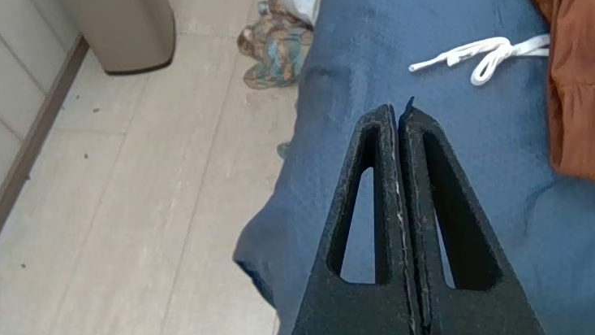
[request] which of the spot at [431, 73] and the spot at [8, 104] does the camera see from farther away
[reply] The spot at [8, 104] is farther.
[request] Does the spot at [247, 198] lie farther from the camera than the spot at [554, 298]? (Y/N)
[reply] Y.
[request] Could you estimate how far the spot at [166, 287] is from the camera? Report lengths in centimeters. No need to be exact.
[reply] Roughly 107 cm.
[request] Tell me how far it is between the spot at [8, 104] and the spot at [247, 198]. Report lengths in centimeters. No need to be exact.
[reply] Looks like 53 cm.
